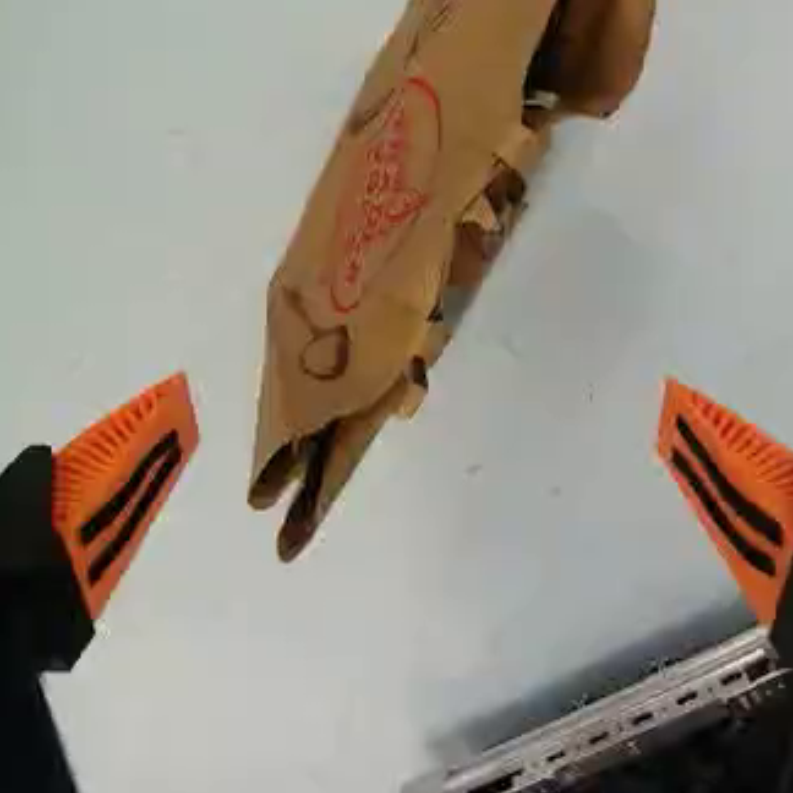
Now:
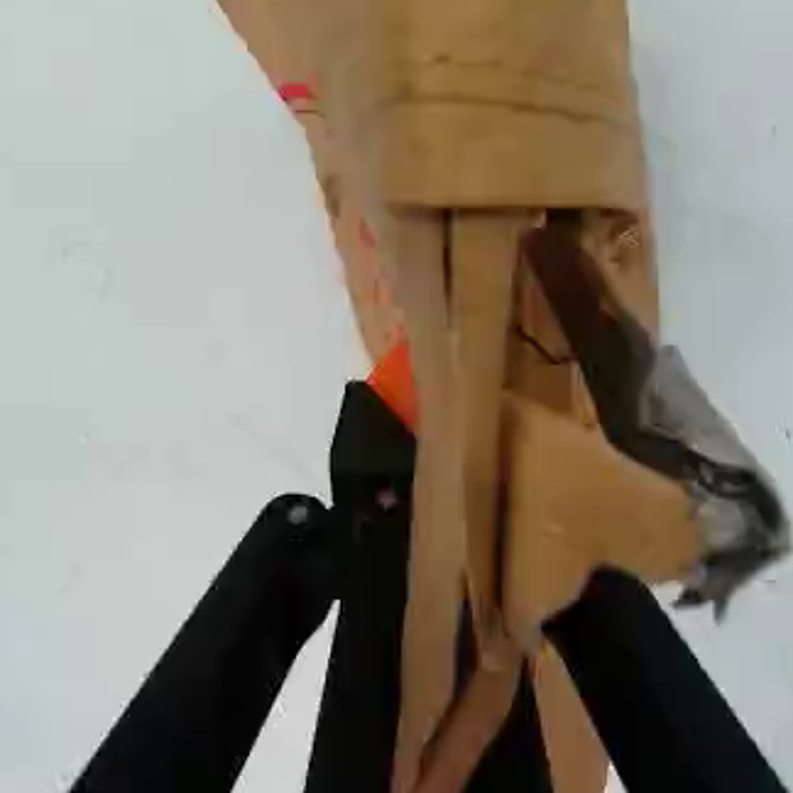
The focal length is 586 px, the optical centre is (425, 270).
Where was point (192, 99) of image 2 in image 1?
[302, 68]
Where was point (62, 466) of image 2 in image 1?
[109, 276]
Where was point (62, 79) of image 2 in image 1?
[221, 24]
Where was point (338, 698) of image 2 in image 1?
on the gripper
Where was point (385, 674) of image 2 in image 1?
on the gripper
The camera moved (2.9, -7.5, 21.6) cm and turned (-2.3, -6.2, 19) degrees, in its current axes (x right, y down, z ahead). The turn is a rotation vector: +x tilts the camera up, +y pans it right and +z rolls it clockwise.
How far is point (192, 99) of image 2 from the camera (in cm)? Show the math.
Match in image 1: (302, 68)
Lens distortion: small
Without the rotation = (302, 68) rotated by (2.3, 6.2, -19) degrees = (303, 87)
Disparity in x = 303 - 192 = 111 px
Pixels from centre = 303 - 425 = -122 px
Depth = (focal length * move right - pixels from centre * move ahead) / disparity = (586 * 2.9 - (-122) * 21.6) / 111 = (1699.4 - (-2635.2)) / 111 = 4334.6 / 111 = 39.1 cm
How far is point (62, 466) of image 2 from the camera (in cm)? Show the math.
Match in image 1: (109, 276)
Lens distortion: small
Without the rotation = (109, 276) rotated by (2.3, 6.2, -19) degrees = (200, 340)
Disparity in x = 200 - 62 = 138 px
Pixels from centre = 200 - 425 = -225 px
Depth = (focal length * move right - pixels from centre * move ahead) / disparity = (586 * 2.9 - (-225) * 21.6) / 138 = (1699.4 - (-4860)) / 138 = 6559.4 / 138 = 47.5 cm
